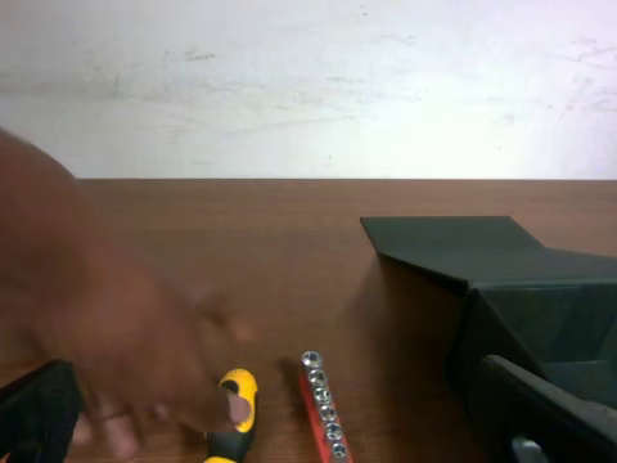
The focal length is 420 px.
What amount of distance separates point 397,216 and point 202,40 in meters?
0.342

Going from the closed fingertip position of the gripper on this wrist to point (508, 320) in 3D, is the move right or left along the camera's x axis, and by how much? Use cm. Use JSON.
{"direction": "right", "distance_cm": 15.2}

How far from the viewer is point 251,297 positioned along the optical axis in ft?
1.298

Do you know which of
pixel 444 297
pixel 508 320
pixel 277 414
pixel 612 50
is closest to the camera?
pixel 277 414

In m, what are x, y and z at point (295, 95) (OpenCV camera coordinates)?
(-0.020, -0.189, 0.583)

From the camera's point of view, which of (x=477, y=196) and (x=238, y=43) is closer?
(x=238, y=43)

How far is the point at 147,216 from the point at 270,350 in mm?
271

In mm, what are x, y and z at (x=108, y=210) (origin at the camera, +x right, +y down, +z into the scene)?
(-258, -27, 521)

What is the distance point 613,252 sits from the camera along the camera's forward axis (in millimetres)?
528

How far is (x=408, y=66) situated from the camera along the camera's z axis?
58.5 cm

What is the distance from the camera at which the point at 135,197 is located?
0.555 metres

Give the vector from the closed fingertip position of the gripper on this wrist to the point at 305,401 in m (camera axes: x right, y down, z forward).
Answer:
(0.005, 0.088, 0.203)

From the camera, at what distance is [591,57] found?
2.026ft

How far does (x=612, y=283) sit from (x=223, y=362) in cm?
29.8

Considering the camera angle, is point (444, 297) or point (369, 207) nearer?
point (444, 297)

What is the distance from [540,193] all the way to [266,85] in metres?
0.447

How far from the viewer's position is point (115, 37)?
509 mm

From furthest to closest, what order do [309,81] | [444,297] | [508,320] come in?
[309,81]
[444,297]
[508,320]

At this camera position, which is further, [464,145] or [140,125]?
[464,145]

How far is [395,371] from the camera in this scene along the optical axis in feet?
1.088

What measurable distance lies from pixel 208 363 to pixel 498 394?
26.8 centimetres

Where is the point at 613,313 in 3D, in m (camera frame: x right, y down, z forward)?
(0.238, 0.064, 0.339)

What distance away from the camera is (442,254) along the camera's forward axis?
0.489 meters

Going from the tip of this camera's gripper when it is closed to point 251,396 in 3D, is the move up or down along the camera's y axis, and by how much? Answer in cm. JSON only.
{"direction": "down", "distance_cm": 7.5}

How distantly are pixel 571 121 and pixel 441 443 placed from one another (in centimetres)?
58.6

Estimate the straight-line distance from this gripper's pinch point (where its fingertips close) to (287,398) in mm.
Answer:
222

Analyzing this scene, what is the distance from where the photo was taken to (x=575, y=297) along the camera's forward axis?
32.4 centimetres
